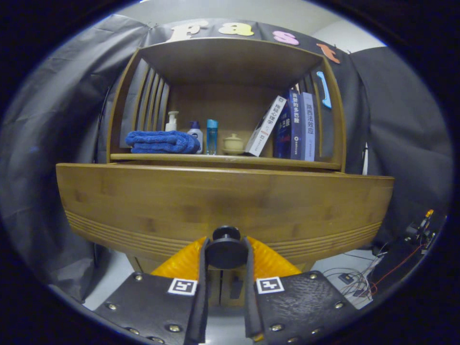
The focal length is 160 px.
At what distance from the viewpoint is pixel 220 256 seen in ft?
0.382

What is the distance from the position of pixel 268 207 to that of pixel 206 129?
0.555m

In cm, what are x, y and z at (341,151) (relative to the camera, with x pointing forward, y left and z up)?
(30.0, -26.2, 6.1)

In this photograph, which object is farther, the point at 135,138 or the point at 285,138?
the point at 285,138

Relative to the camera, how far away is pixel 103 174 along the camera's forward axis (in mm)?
147

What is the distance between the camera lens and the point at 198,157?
29.5cm

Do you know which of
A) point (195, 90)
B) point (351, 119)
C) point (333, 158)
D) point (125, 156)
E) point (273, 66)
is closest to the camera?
point (125, 156)

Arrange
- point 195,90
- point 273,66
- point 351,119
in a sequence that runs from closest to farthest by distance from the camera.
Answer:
point 273,66
point 195,90
point 351,119

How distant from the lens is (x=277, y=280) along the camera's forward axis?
0.064 metres

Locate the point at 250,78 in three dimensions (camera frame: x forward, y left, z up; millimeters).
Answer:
(523, -82, 441)

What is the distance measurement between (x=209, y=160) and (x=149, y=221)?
174 mm

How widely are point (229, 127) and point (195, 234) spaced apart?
0.563 metres

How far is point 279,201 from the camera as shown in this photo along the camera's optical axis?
15.7cm

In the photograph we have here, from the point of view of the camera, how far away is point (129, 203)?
154mm

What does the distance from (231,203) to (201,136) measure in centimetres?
46.8

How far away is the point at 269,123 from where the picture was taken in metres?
0.468

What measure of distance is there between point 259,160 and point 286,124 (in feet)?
0.889

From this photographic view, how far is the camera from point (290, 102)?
1.435 feet

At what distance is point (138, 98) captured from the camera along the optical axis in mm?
357

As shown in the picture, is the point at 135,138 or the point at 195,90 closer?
the point at 135,138

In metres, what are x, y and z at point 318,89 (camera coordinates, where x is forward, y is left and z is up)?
(0.387, -0.292, 0.319)

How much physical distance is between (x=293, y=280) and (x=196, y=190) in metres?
0.124
